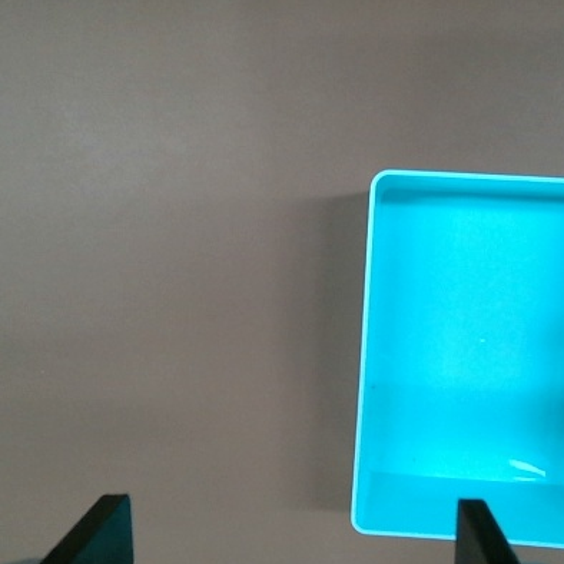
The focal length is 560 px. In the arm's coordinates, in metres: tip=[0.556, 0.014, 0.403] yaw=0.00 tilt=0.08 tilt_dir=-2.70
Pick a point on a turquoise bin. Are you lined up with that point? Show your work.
Turquoise bin: pixel (514, 288)
Going straight down, the gripper lands at: (351, 307)
Error right in the picture ≈ 0.161 m
Error up in the picture ≈ 0.019 m
Picture right, in the arm's axes = (cos(yaw), sin(yaw)) = (cos(0.00), sin(0.00)) = (1.000, 0.000)
Picture up, in the arm's axes = (-sin(yaw), cos(yaw)) = (0.000, 1.000)
Move = error right * picture right + error up * picture up = 0.161 * (1.000, 0.000) + 0.019 * (0.000, 1.000) = (0.161, 0.019) m
Goal = tip + move = (0.556, 0.014) + (0.161, 0.019) = (0.717, 0.033) m
Distance to move = sqrt(0.161^2 + 0.019^2) = 0.162 m
Lined up (within 0.02 m)? 0.162 >= 0.02, so no
